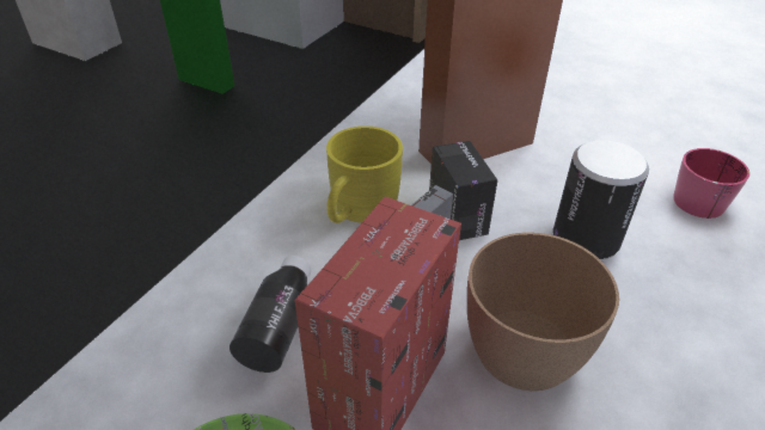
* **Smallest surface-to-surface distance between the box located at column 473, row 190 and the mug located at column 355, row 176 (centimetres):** 3.3
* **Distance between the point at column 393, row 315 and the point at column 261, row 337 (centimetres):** 17.2
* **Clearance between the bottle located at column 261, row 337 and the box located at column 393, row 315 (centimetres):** 4.9
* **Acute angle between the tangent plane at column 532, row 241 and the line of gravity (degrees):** 1
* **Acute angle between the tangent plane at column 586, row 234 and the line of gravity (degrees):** 0
